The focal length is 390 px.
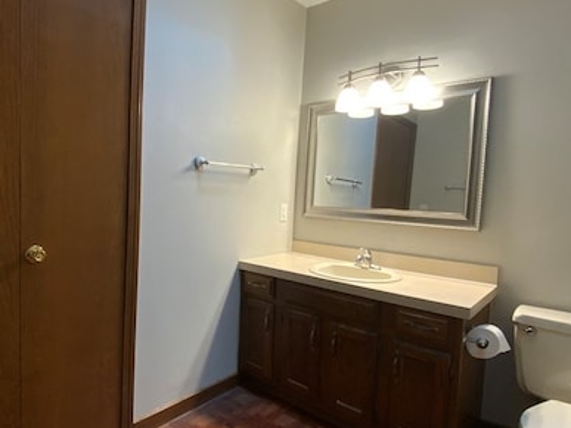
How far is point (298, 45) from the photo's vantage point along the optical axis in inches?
104

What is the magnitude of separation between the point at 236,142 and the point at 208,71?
0.40 m

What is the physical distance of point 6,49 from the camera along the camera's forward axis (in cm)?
128

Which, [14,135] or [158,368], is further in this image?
[158,368]

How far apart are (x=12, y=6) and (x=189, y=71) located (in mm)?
778

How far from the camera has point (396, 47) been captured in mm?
2325

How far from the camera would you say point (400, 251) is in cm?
231

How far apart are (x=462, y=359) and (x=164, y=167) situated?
5.06 feet

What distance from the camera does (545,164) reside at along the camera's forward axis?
6.37 ft

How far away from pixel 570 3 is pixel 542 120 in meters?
0.51

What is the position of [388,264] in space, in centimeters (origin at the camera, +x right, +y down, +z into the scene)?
(58, 30, 234)

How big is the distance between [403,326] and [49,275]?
4.95 feet

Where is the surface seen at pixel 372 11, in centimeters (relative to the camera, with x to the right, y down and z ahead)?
(50, -120, 240)

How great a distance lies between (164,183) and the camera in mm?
1832

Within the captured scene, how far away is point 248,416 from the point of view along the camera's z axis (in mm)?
2085

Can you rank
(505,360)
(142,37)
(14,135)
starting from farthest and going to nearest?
(505,360)
(142,37)
(14,135)

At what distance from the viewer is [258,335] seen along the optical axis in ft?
7.41

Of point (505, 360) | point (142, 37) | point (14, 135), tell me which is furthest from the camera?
point (505, 360)

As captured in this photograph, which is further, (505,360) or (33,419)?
(505,360)

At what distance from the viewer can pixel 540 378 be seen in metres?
1.76

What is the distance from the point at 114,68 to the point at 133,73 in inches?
3.2

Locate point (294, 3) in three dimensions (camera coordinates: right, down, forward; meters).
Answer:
(0.04, -1.36, 2.57)

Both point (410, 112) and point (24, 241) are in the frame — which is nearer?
point (24, 241)
